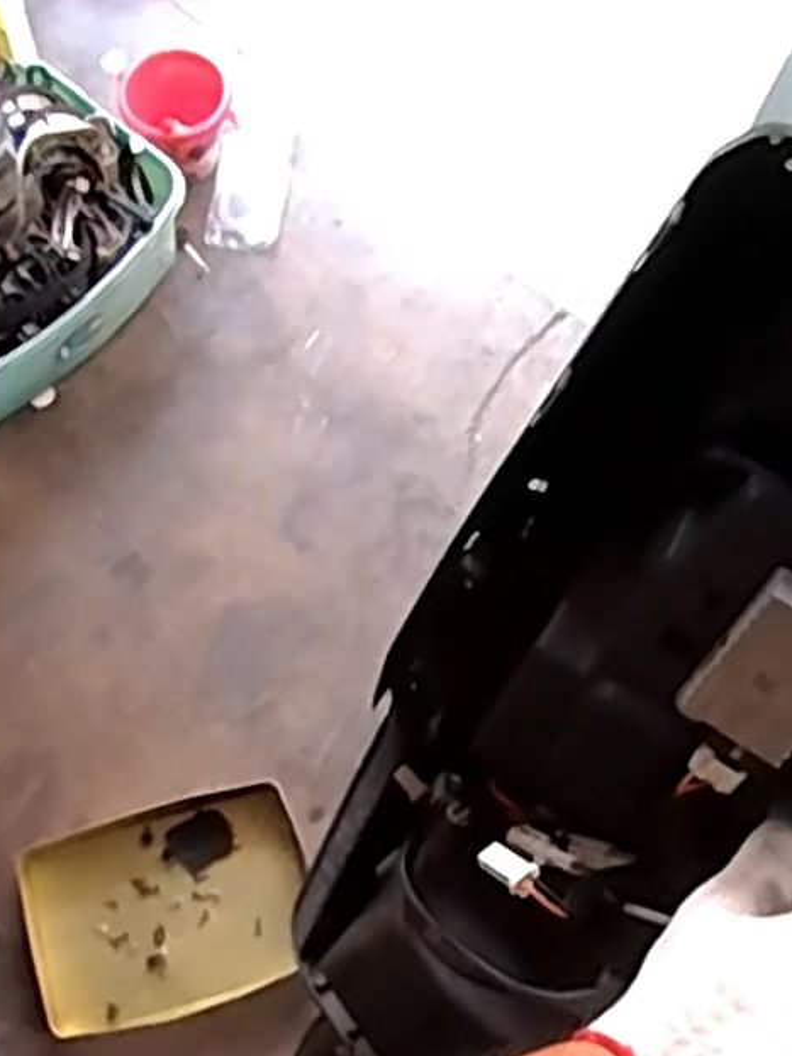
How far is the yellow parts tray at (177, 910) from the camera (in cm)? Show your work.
Endpoints: (28, 946), (304, 877)
Real size ≈ 32.0 cm
Size in the image = √((304 − 28)² + (946 − 877)²) = 284 px
Focal length ≈ 1150 px
Depth = focal length × real size / size in the image = 1150 × 32.0 / 284 = 129.6 cm
